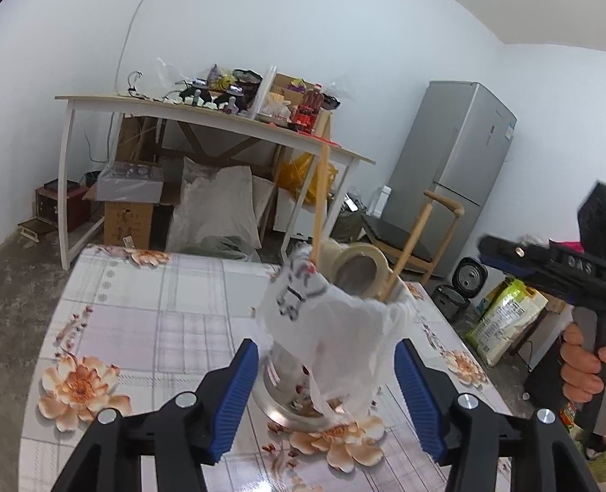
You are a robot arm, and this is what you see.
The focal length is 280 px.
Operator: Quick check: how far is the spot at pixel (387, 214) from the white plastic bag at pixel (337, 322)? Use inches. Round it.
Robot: 88 inches
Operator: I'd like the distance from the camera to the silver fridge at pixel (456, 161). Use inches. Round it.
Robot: 69 inches
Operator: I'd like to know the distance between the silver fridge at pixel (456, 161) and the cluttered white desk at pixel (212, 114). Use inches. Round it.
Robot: 66 inches
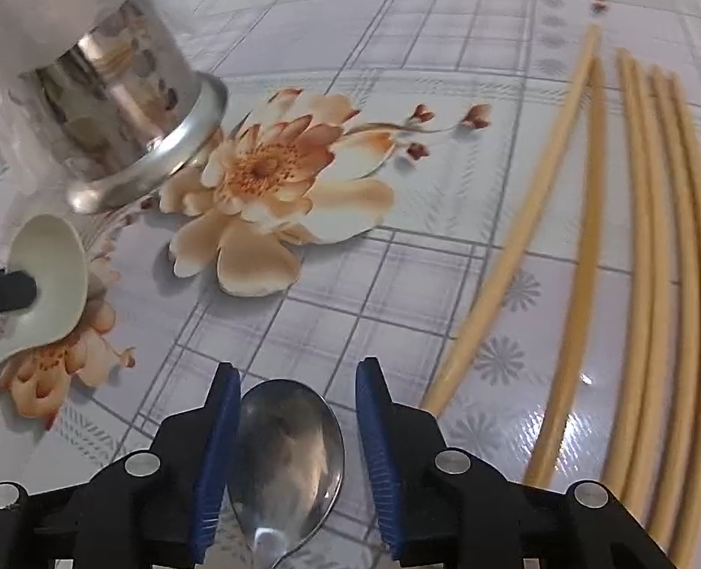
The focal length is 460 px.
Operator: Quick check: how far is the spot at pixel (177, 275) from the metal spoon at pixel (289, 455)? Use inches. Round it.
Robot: 4 inches
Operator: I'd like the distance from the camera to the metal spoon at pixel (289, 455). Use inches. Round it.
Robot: 4 inches
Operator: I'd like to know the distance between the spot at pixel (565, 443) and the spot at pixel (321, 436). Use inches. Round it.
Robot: 3 inches
